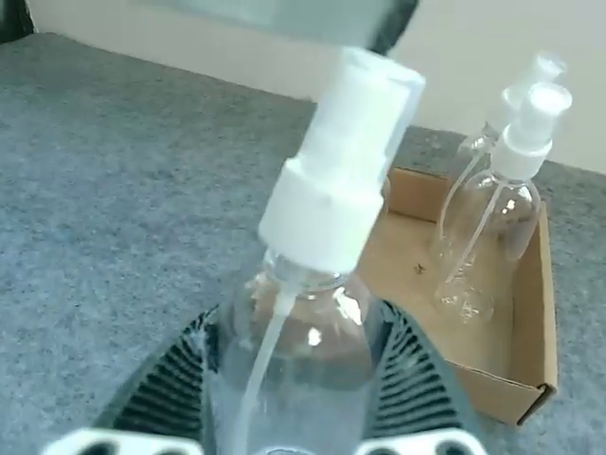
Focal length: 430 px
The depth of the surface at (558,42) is 36.6 centimeters.
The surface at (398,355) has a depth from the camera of 10.0 centimeters.
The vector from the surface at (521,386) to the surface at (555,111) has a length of 12.4 centimeters.
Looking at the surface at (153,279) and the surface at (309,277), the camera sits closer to the surface at (309,277).
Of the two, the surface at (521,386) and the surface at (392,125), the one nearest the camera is the surface at (392,125).
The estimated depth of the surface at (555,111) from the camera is 17.7 centimeters.
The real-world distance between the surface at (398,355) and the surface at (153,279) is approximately 22.7 centimeters.
